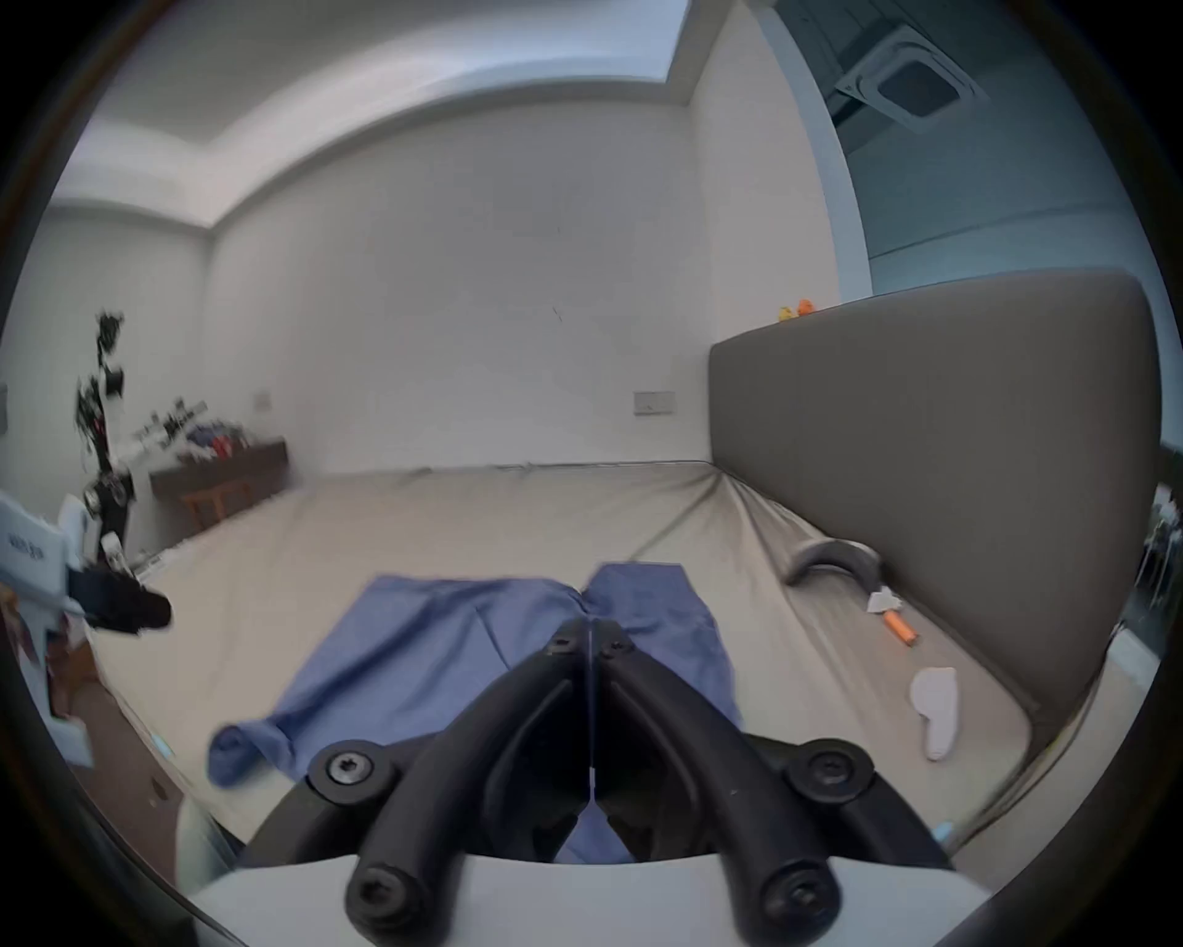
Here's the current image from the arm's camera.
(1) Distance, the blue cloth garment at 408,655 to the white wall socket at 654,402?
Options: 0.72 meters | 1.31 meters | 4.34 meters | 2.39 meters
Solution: 1.31 meters
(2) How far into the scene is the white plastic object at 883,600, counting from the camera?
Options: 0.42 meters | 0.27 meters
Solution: 0.42 meters
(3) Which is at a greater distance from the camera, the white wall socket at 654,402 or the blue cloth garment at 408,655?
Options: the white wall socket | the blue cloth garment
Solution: the white wall socket
